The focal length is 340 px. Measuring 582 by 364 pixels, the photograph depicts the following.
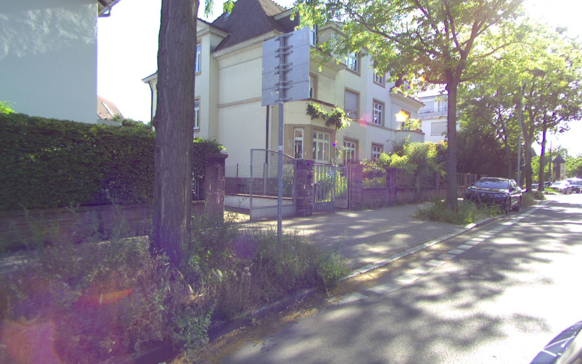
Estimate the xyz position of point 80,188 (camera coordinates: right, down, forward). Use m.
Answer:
(-3.82, 0.11, 6.07)

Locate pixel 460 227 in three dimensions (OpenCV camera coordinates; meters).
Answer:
(5.13, 1.33, 10.58)

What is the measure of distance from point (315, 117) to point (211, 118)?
6.11m

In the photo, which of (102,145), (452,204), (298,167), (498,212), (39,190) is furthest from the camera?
(498,212)

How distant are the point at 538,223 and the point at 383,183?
5.75 meters

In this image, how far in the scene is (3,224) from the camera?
525 centimetres

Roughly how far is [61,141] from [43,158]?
1.40ft

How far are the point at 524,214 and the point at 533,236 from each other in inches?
283

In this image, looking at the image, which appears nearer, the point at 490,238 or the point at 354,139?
the point at 490,238

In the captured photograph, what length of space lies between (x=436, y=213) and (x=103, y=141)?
10.8m

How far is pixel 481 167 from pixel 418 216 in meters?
24.4

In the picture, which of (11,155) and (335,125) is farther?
(335,125)

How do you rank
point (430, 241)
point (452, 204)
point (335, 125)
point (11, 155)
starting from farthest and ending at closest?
1. point (335, 125)
2. point (452, 204)
3. point (430, 241)
4. point (11, 155)

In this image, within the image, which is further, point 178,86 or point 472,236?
point 472,236

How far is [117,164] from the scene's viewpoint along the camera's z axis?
6.51 meters

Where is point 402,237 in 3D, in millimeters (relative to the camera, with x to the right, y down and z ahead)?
(2657, 1290, 8321)

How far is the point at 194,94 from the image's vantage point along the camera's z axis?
13.6 feet

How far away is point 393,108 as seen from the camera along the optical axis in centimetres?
2803

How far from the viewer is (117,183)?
6540mm

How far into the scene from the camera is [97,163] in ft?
20.4

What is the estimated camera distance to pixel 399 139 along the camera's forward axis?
93.8 ft

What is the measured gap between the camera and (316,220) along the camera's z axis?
10134 mm

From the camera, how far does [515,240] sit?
8594mm
